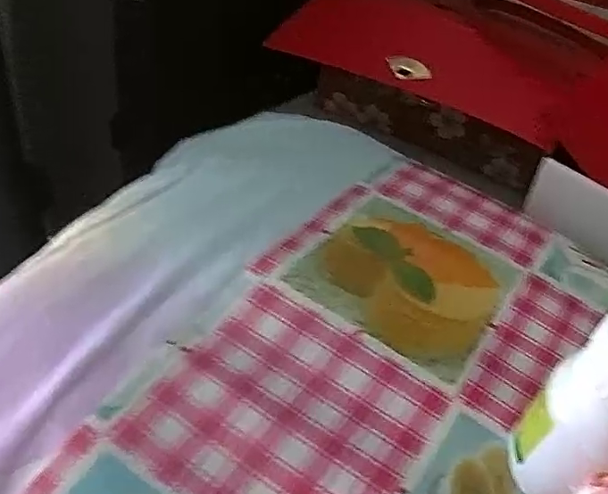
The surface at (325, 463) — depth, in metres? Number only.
0.226
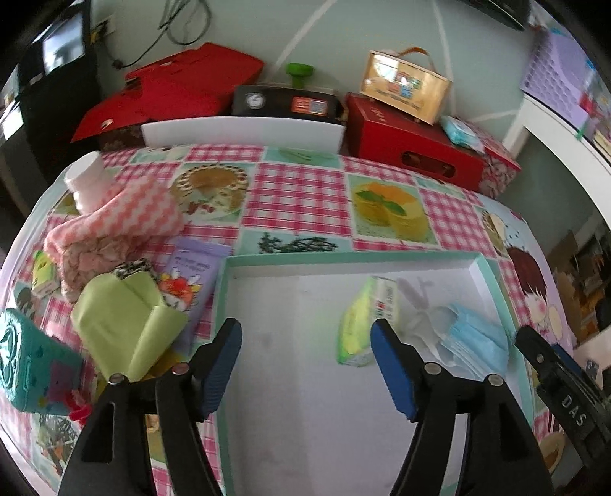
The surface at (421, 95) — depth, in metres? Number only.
0.375
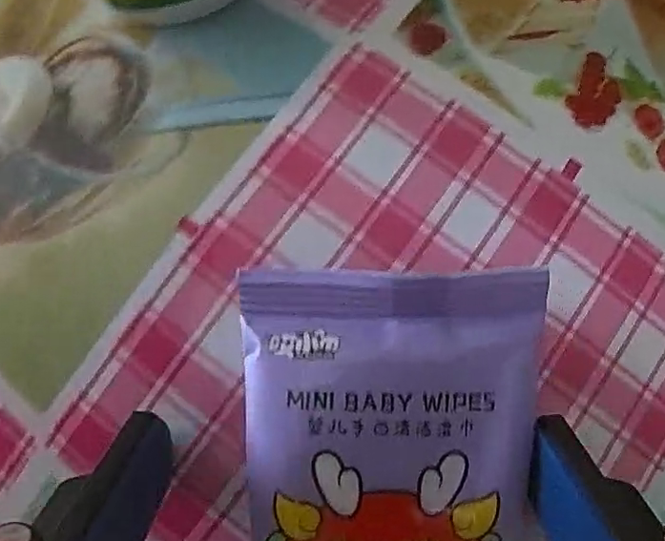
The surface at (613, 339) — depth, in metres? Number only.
0.112
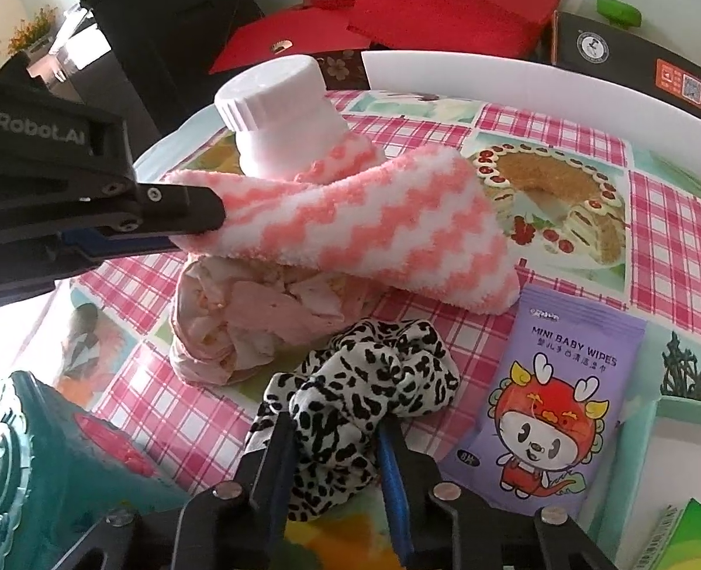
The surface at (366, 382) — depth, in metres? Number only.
0.113
